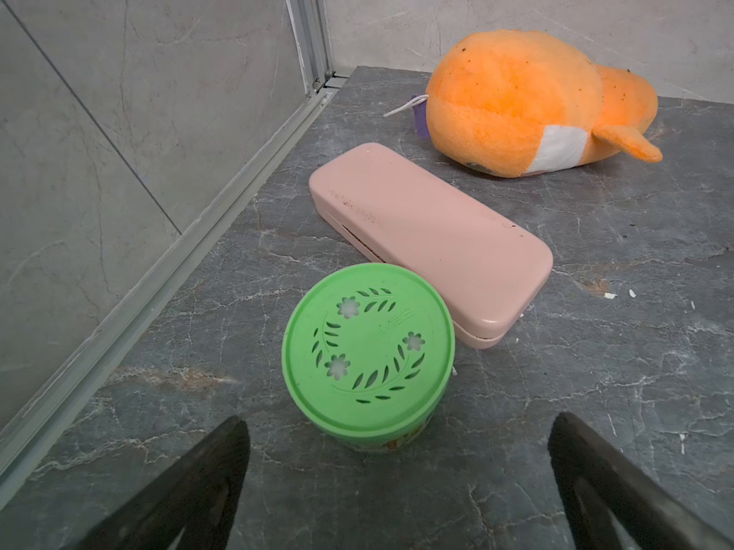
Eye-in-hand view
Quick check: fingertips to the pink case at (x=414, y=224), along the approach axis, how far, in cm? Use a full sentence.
Moving straight along its axis, the tool tip reaches the level of the pink case at (x=414, y=224) after 12.1 centimetres.
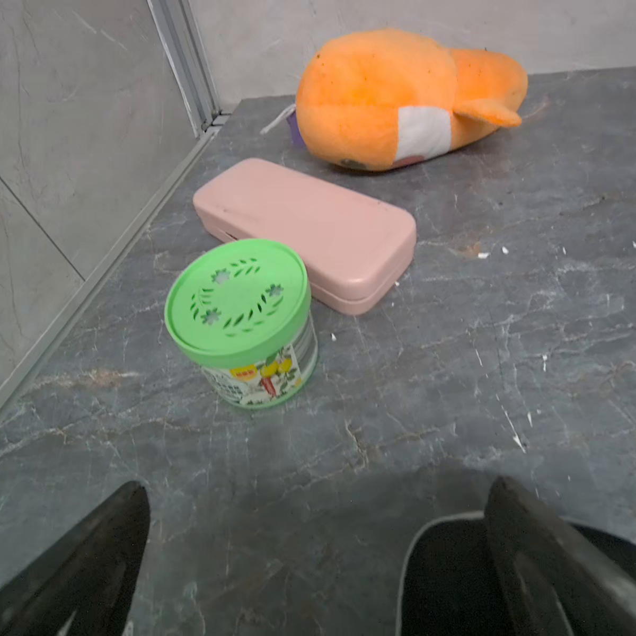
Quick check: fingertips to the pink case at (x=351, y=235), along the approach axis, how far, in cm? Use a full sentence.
Moving straight along its axis, the tool tip reaches the level of the pink case at (x=351, y=235) after 15.2 centimetres.
